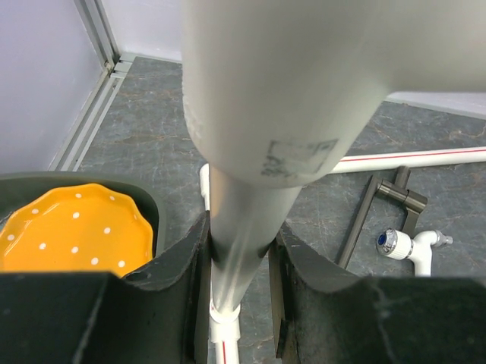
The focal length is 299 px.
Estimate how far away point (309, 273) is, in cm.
7.9
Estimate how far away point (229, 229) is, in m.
0.10
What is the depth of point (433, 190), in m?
0.47
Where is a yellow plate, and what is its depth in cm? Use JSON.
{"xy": [76, 228], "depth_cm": 36.4}
